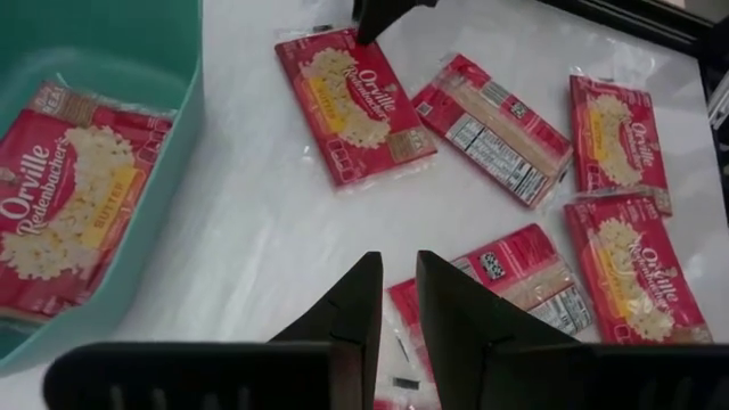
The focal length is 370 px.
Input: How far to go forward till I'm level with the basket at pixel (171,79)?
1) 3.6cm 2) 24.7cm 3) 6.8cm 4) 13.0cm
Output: 2
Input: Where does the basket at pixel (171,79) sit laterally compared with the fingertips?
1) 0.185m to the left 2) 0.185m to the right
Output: 1
